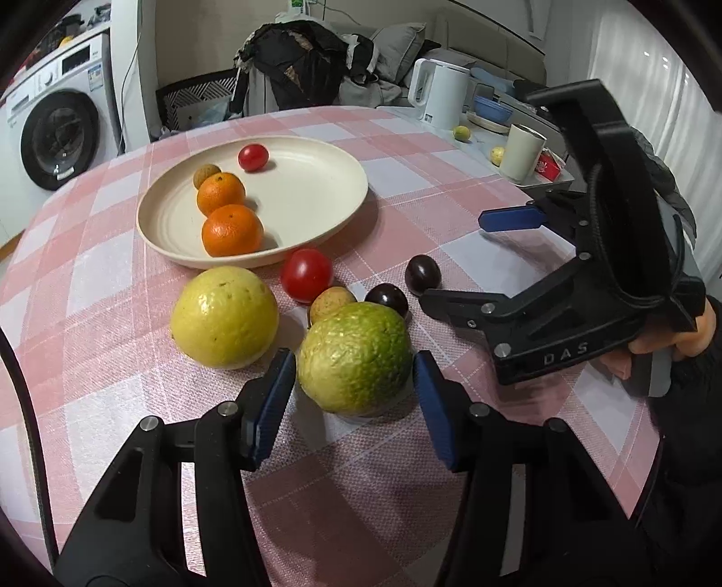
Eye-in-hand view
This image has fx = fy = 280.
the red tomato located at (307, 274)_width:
2.9 centimeters
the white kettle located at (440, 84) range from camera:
63.7 centimeters
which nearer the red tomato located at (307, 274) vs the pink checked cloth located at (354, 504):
the pink checked cloth
